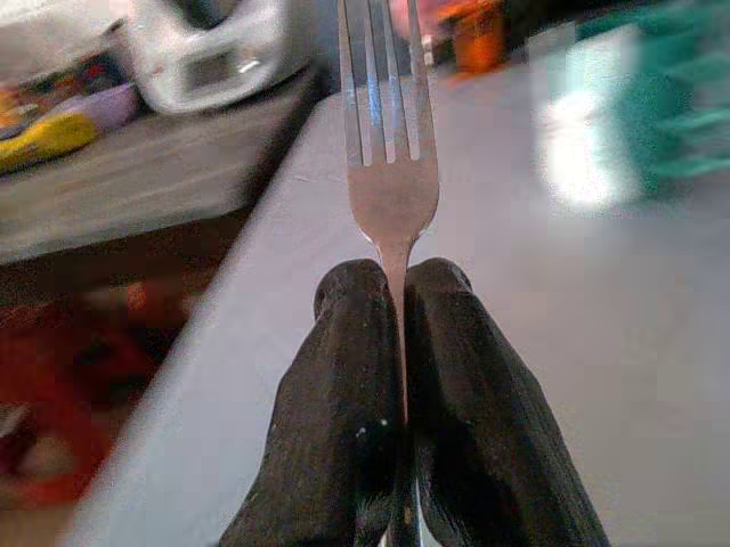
**Question:** Order the fork at pixel (394,199) and point (115,153) by distance to the camera: which is closest?
**Answer:** fork at pixel (394,199)

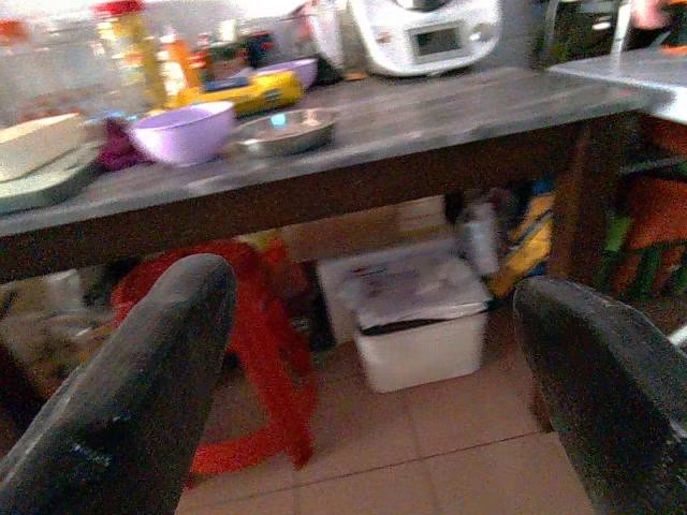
**Question:** Order the red stool at pixel (263,354) and the white box at pixel (423,323) by distance to the camera: which is closest?
**Answer:** red stool

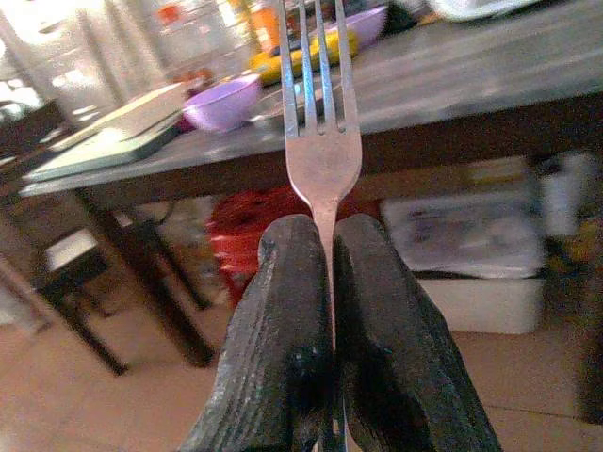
**Question:** Order the silver fork at pixel (317,142) and point (171,317) by distance to the camera: which is closest?
**Answer:** silver fork at pixel (317,142)

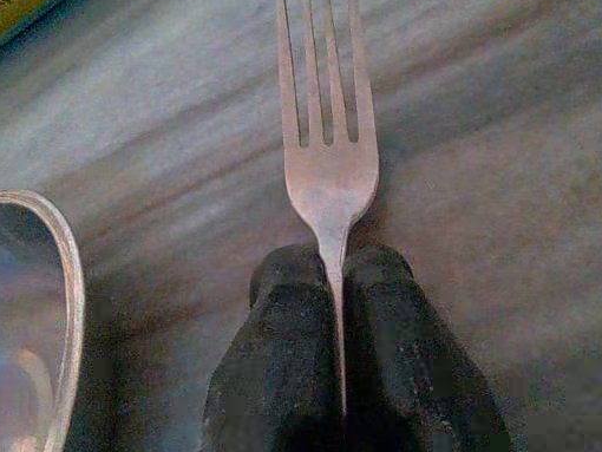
**Question:** Order point (65,380) and point (269,341) by distance to the camera: which is closest?
**Answer:** point (269,341)

